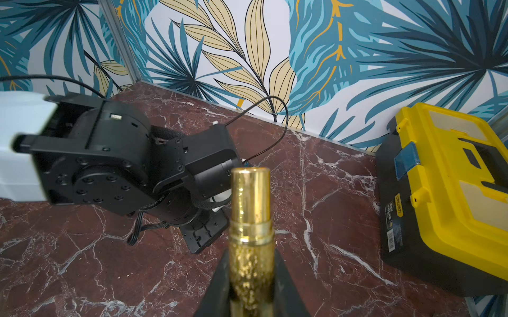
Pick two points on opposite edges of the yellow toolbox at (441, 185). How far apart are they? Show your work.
Actual size ≈ 36.1 cm
Opposite edges: (441, 108), (441, 287)
Size in the image = 287 − 108 = 179 px
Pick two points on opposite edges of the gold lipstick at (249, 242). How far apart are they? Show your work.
Actual size ≈ 1.8 cm
Opposite edges: (229, 242), (274, 242)
Size in the image = 274 − 229 = 45 px
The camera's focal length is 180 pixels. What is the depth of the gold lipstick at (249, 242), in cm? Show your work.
Distance = focal length × actual size ÷ size in the image = 180 × 1.8 ÷ 45 = 7.2 cm
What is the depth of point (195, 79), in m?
0.71
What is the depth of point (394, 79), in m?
0.47
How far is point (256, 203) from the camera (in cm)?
6.9
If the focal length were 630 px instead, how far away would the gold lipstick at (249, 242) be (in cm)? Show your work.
Distance = focal length × actual size ÷ size in the image = 630 × 1.8 ÷ 45 = 25.2 cm
